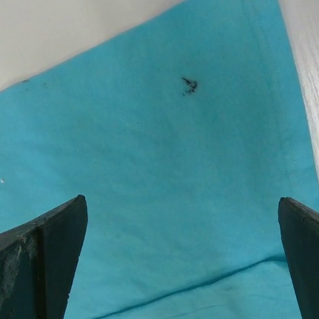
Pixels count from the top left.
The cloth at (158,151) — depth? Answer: ~227 millimetres
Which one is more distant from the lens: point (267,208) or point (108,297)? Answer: Point (108,297)
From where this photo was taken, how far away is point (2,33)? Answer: ~241 millimetres
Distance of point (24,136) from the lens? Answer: ~256 millimetres
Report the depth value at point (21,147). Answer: ~258 millimetres
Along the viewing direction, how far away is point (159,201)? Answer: ~236 millimetres
